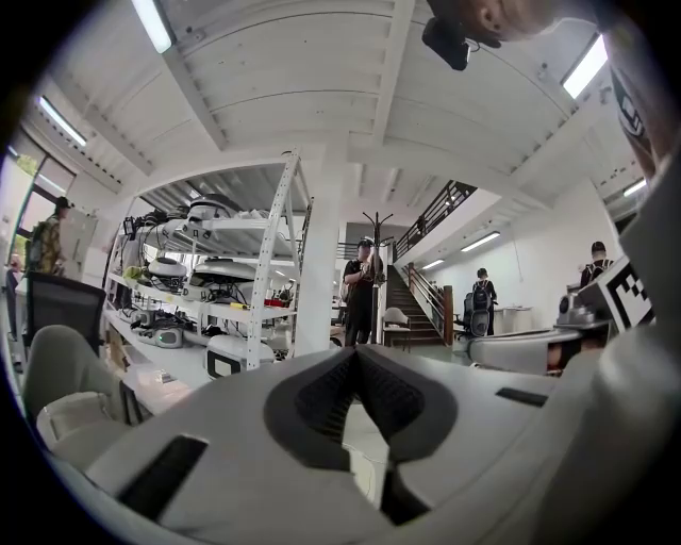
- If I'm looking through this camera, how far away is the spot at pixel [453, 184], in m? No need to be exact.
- Maybe 3.30 metres.
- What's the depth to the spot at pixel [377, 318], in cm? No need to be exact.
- It's roughly 129 centimetres from the lens.
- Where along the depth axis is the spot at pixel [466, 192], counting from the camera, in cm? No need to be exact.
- Close to 279 centimetres.
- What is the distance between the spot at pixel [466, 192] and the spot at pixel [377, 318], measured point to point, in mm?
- Close to 3438 millimetres.
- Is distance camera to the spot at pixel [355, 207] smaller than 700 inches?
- Yep.
